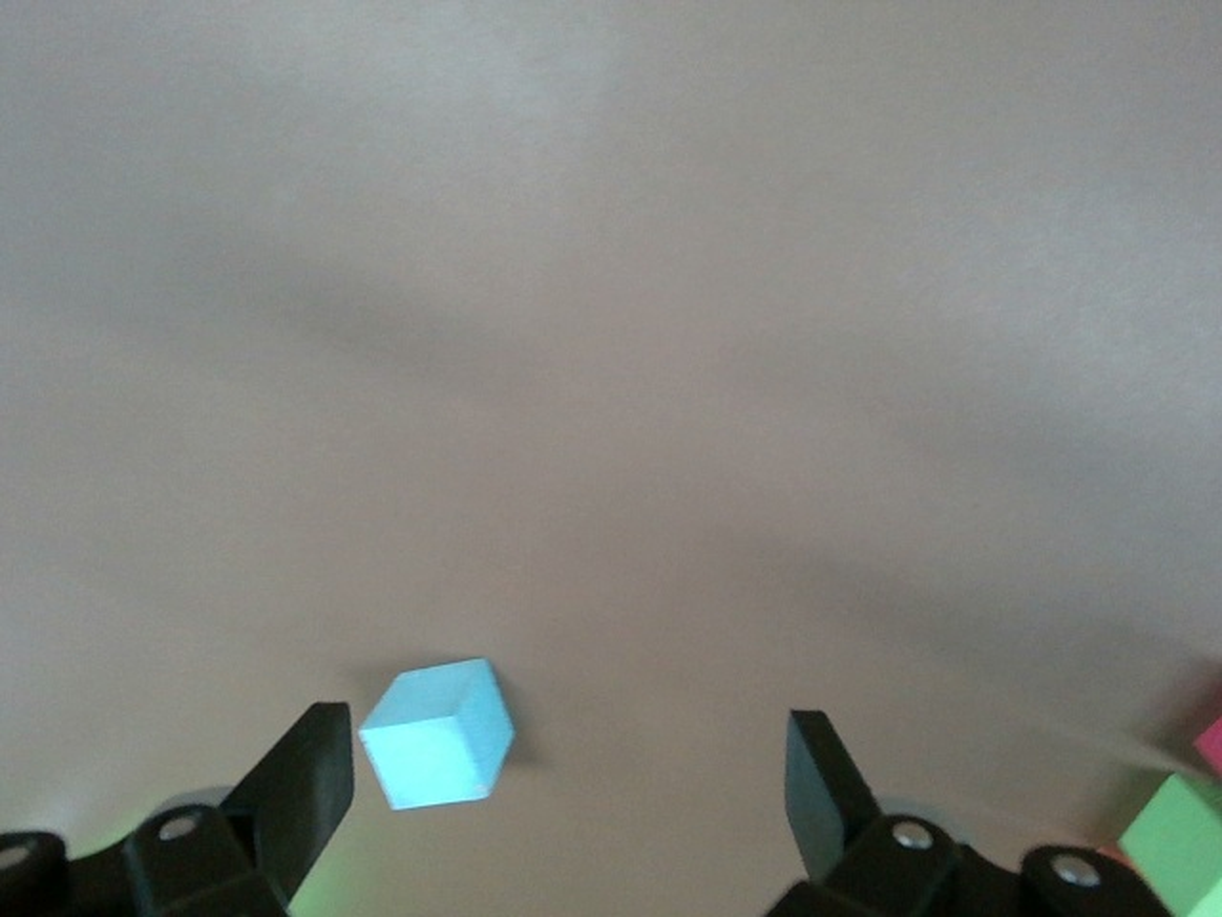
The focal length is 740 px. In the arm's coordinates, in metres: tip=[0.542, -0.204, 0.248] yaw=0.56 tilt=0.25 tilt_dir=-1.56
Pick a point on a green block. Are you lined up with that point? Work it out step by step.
Green block: pixel (1173, 841)
Where the gripper would land: (657, 443)
Gap right in the picture ~ 0.292 m
Gap up in the picture ~ -0.224 m
Picture right, in the arm's axes = (cos(yaw), sin(yaw)) = (cos(0.56), sin(0.56)) = (0.847, 0.531)
Picture up, in the arm's axes = (-sin(yaw), cos(yaw)) = (-0.531, 0.847)
Move = gap right * picture right + gap up * picture up = 0.292 * (0.847, 0.531) + (-0.224) * (-0.531, 0.847) = (0.366, -0.035) m
New position = tip + move = (0.542, -0.204) + (0.366, -0.035) = (0.908, -0.239) m
Length of the move = sqrt(0.366**2 + (-0.035)**2) = 0.368 m
Lined up (within 0.02 m)? 0.368 >= 0.02, so no
